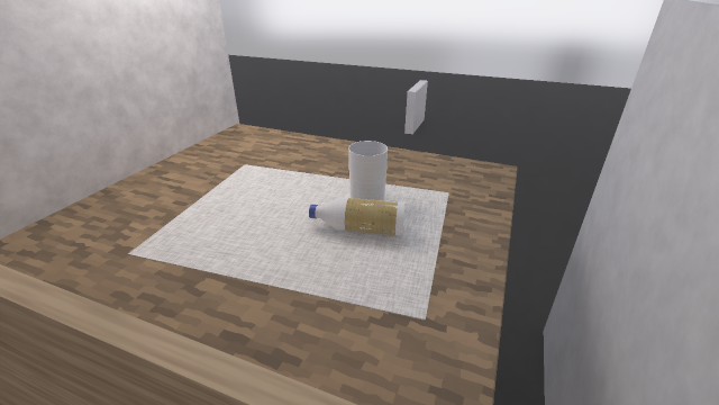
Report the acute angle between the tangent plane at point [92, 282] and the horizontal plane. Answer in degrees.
0°
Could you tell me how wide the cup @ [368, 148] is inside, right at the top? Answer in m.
0.084 m
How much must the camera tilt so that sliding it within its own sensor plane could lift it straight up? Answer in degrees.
31°
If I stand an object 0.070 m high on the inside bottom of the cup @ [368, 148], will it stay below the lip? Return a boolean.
True
